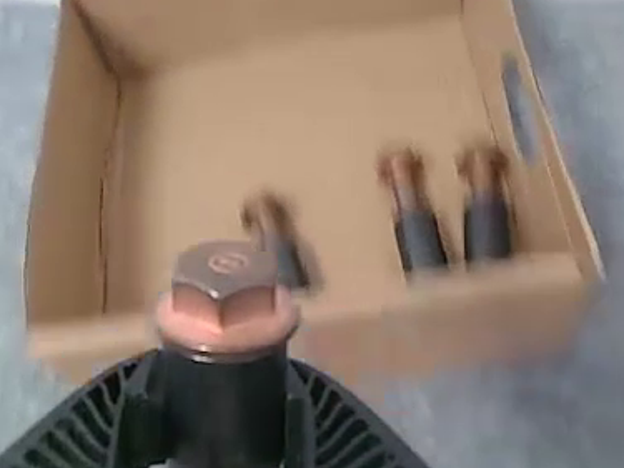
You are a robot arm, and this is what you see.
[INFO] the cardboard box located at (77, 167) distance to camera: 329 millimeters
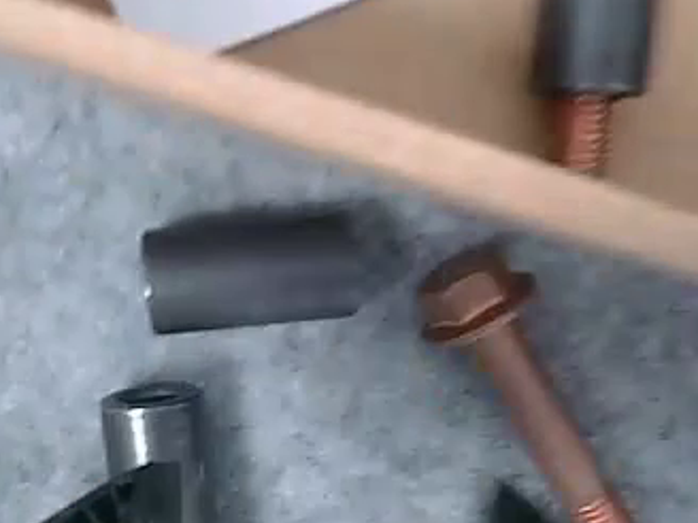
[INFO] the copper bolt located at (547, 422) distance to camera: 166 millimeters
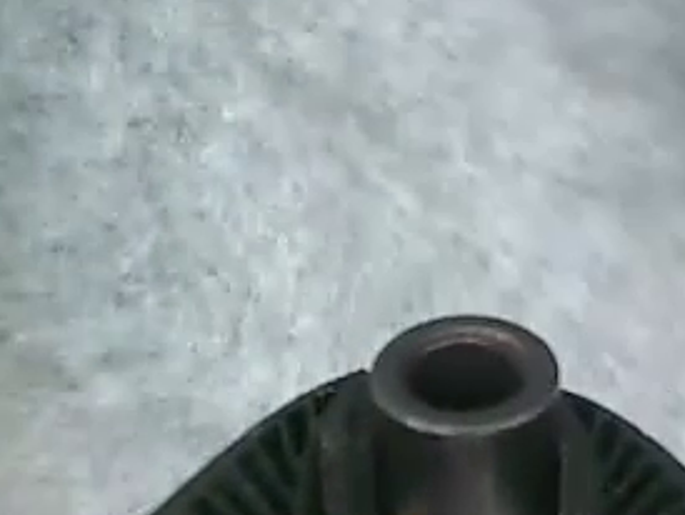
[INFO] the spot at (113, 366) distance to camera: 203 millimeters
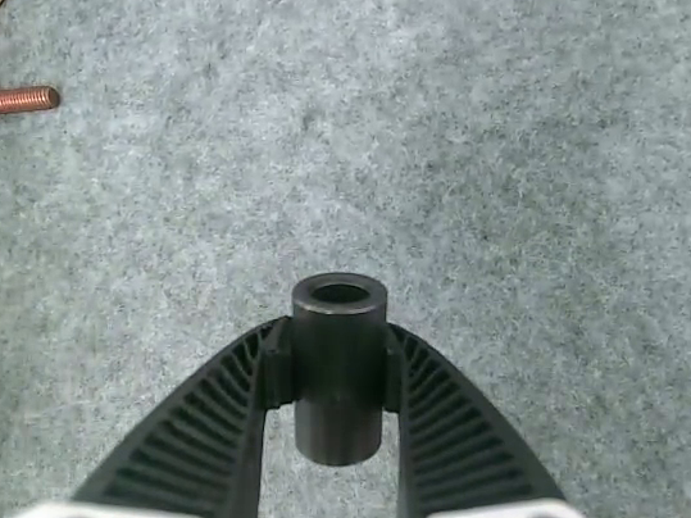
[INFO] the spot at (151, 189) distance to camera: 240 millimeters
